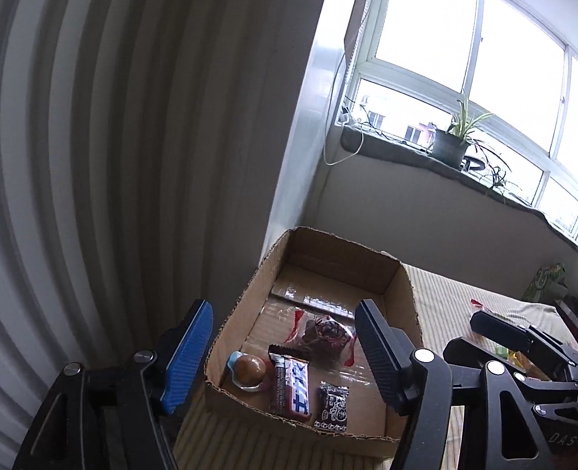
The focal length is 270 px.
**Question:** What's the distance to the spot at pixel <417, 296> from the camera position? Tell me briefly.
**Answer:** Close to 38.4 cm.

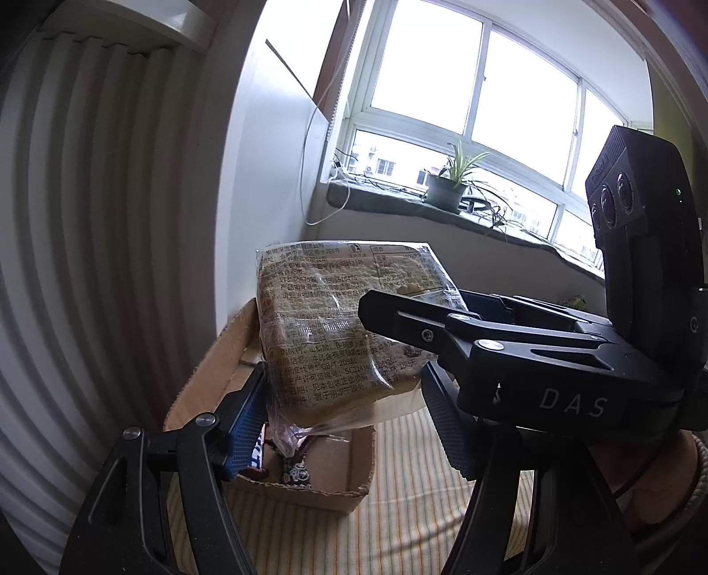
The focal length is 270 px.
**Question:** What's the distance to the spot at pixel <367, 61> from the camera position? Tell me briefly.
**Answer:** Close to 111.6 cm.

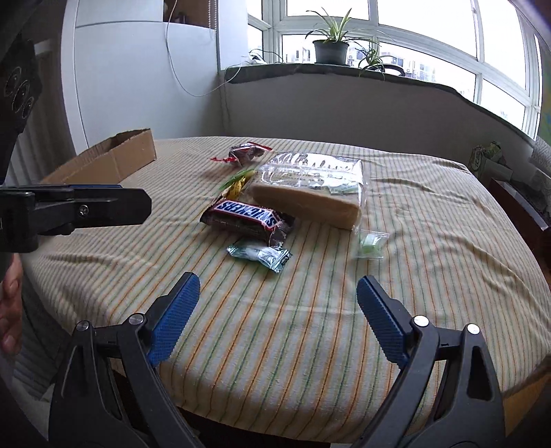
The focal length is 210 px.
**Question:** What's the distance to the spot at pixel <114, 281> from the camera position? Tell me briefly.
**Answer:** Close to 13.3 cm.

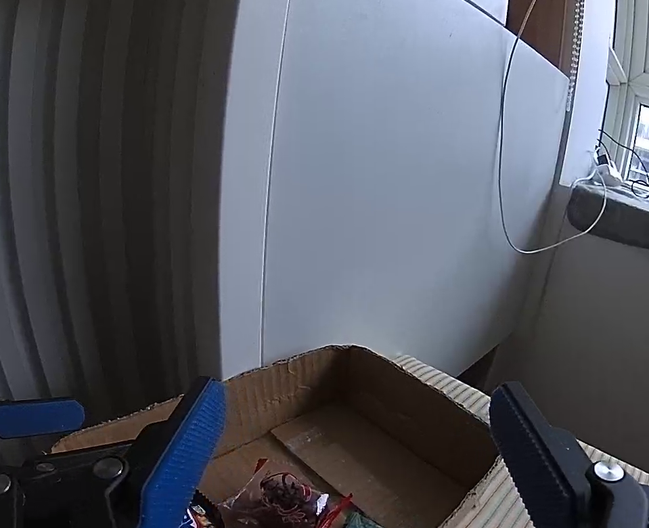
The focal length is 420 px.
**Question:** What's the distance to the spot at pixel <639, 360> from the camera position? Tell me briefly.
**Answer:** Close to 56.2 cm.

